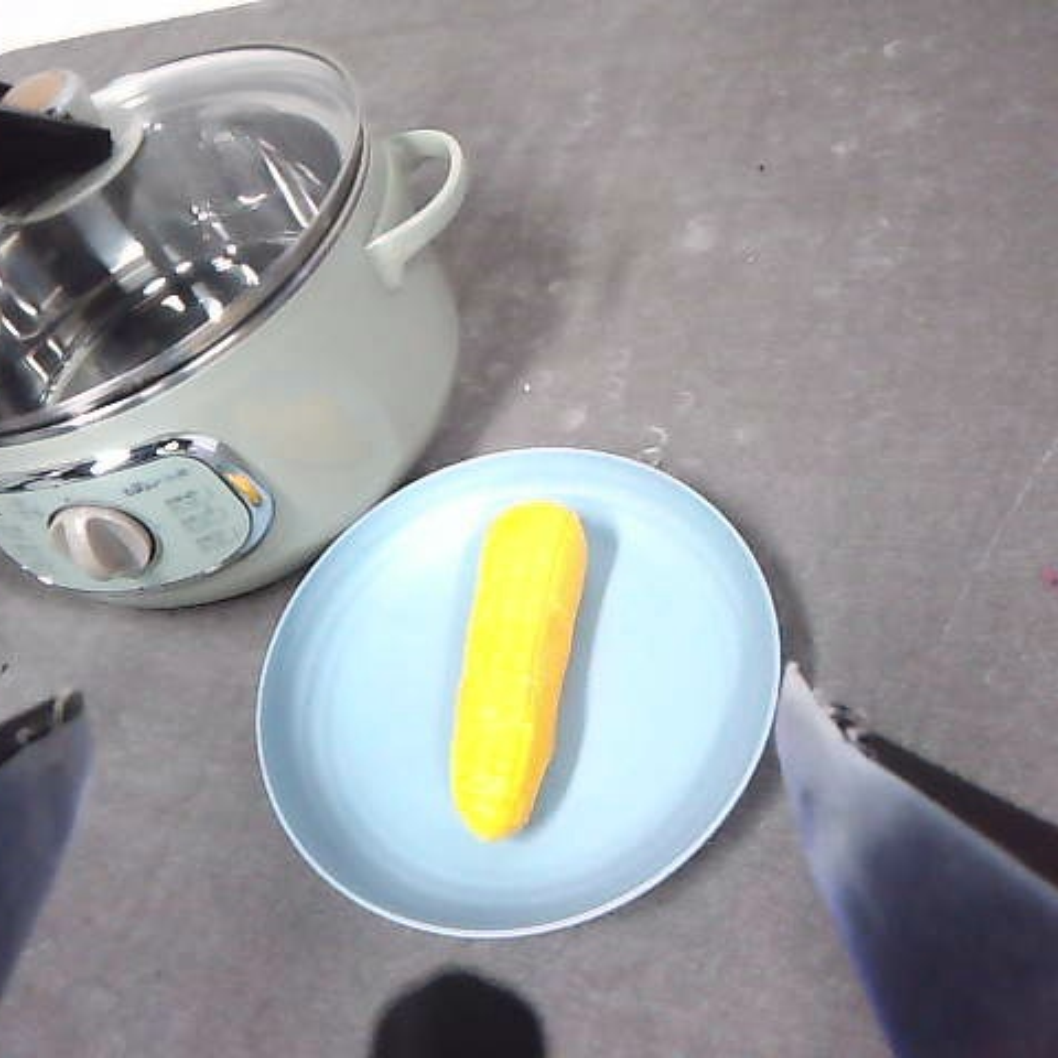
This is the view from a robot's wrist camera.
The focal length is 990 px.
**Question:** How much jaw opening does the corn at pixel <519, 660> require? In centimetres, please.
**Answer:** Probably around 3.8 cm.

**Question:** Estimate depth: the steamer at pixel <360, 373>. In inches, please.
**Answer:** Looks like 15.7 in.

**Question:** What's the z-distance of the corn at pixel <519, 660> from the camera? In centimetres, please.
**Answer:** Estimated at 34.9 cm.

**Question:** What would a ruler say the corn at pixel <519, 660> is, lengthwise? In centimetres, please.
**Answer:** close to 12.8 cm

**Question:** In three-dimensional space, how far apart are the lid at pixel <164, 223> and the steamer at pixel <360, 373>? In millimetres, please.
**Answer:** Just about 190 mm.

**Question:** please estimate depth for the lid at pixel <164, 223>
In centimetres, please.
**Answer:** It's 51.8 cm away.

